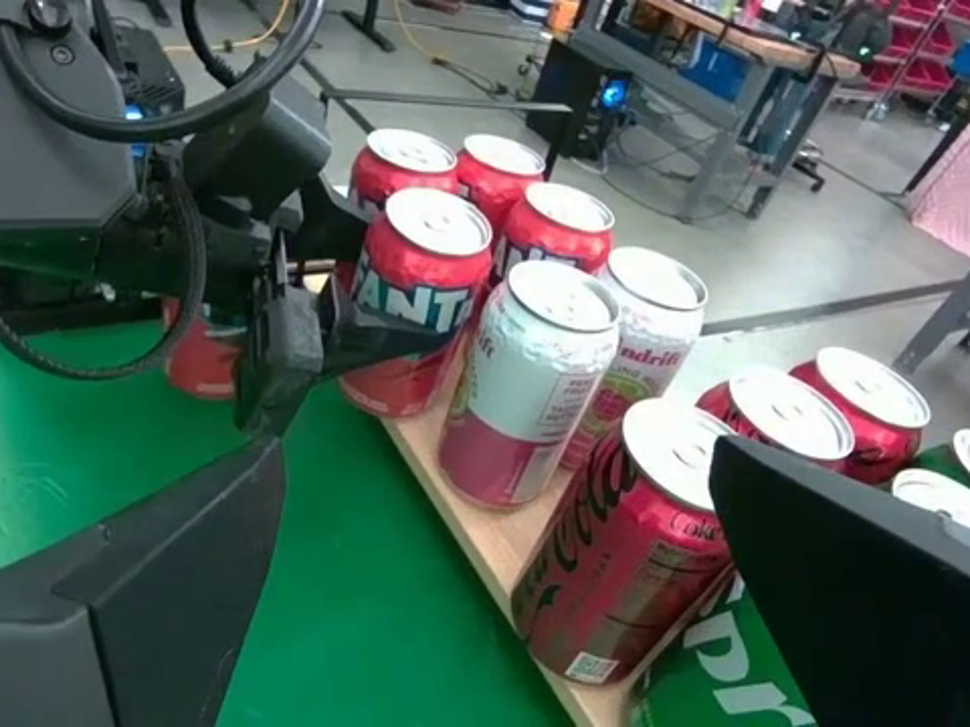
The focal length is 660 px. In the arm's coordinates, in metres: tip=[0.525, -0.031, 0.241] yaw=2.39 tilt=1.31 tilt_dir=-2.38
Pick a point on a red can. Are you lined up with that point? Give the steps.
Red can: pixel (425, 255)
Where the gripper would land, going straight down: below the image
Error right in the image ≈ -0.010 m
Error up in the image ≈ 0.206 m
Image right, in the arm's axes = (cos(yaw), sin(yaw)) = (cos(2.39), sin(2.39)) = (-0.731, 0.683)
Image up, in the arm's axes = (-sin(yaw), cos(yaw)) = (-0.683, -0.731)
Move = error right · image right + error up · image up = -0.010 · (-0.731, 0.683) + 0.206 · (-0.683, -0.731) = (-0.133, -0.157) m
Target = tip + move = (0.525, -0.031) + (-0.133, -0.157) = (0.392, -0.188) m
Distance to move = √((-0.133)² + (-0.157)²) = 0.206 m
Lined up (within 0.02 m)? 0.206 ≥ 0.02, so no
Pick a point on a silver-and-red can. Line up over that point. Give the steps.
Silver-and-red can: pixel (627, 562)
Where the gripper would land, going straight down: below the image
Error right in the image ≈ 0.075 m
Error up in the image ≈ 0.070 m
Image right, in the arm's axes = (cos(yaw), sin(yaw)) = (cos(2.39), sin(2.39)) = (-0.731, 0.683)
Image up, in the arm's axes = (-sin(yaw), cos(yaw)) = (-0.683, -0.731)
Move = error right · image right + error up · image up = 0.075 · (-0.731, 0.683) + 0.070 · (-0.683, -0.731) = (-0.103, 0.000) m
Target = tip + move = (0.525, -0.031) + (-0.103, 0.000) = (0.422, -0.031) m
Distance to move = √((-0.103)² + 0.000²) = 0.103 m
Lined up to begin with (within 0.02 m)? 0.103 ≥ 0.02, so no
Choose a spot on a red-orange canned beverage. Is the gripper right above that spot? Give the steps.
Red-orange canned beverage: pixel (762, 402)
Where the gripper would land, going straight down: below the image
Error right in the image ≈ 0.137 m
Error up in the image ≈ 0.135 m
Image right, in the arm's axes = (cos(yaw), sin(yaw)) = (cos(2.39), sin(2.39)) = (-0.731, 0.683)
Image up, in the arm's axes = (-sin(yaw), cos(yaw)) = (-0.683, -0.731)
Move = error right · image right + error up · image up = 0.137 · (-0.731, 0.683) + 0.135 · (-0.683, -0.731) = (-0.192, -0.005) m
Target = tip + move = (0.525, -0.031) + (-0.192, -0.005) = (0.333, -0.036) m
Distance to move = √((-0.192)² + (-0.005)²) = 0.192 m
Lined up (within 0.02 m)? 0.192 ≥ 0.02, so no
